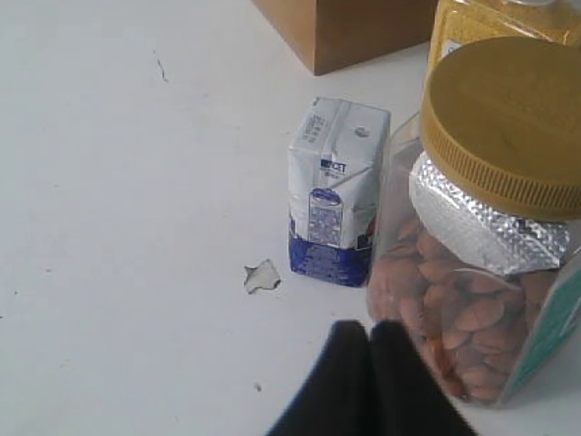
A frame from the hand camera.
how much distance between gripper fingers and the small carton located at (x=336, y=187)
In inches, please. 8.3
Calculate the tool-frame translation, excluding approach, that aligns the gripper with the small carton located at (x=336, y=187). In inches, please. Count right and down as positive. (-0.5, 1.6)
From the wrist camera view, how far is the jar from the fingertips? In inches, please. 5.5
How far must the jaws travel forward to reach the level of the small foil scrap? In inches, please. 9.5
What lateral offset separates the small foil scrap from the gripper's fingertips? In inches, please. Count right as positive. -2.4
